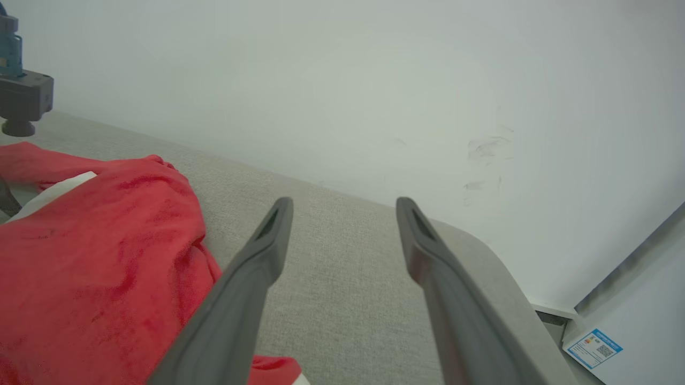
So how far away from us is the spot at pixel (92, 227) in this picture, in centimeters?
19 centimeters
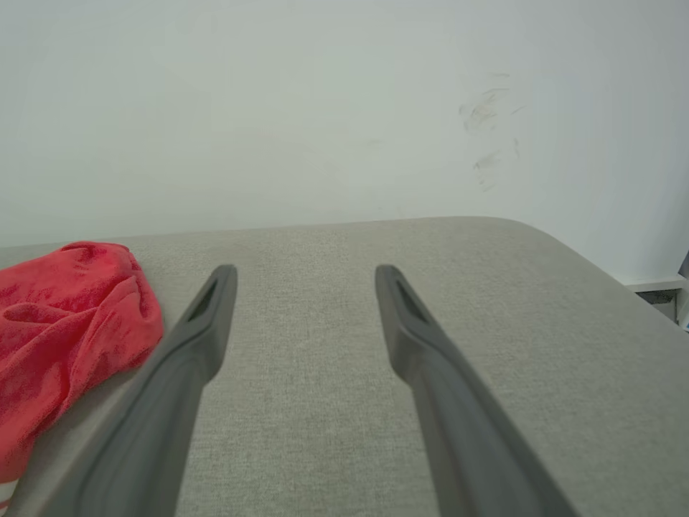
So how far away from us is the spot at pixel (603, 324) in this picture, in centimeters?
32 centimeters
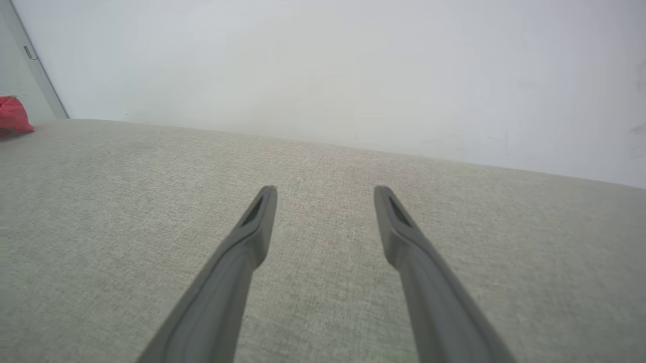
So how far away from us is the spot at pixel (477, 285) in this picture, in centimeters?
15 centimeters
